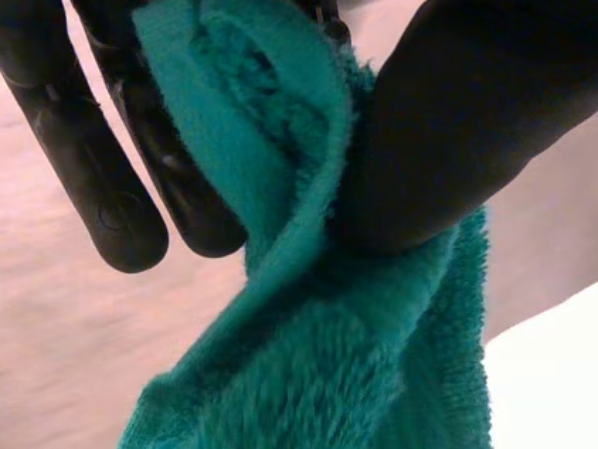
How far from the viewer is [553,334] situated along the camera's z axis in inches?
27.95

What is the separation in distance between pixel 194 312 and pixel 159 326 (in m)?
0.050

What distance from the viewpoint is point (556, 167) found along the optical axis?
1.232 m

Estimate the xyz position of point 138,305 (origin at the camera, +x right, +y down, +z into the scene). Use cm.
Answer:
(-19.8, 10.0, 67.6)

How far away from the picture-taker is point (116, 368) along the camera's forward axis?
628 mm

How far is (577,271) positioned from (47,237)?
3.106 ft

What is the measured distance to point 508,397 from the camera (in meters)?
0.662

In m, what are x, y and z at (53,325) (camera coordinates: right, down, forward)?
(-0.281, 0.115, 0.621)

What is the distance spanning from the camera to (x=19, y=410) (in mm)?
564

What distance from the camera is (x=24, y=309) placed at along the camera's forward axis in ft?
2.026

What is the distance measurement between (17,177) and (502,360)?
2.256 ft

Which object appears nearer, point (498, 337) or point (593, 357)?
point (593, 357)

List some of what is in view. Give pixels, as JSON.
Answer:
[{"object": "towel", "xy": [312, 445]}]

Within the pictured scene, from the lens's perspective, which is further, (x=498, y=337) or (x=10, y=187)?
(x=498, y=337)

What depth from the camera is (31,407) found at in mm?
570

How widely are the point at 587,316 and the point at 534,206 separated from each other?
1.615 feet

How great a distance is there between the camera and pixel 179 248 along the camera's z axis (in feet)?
2.422
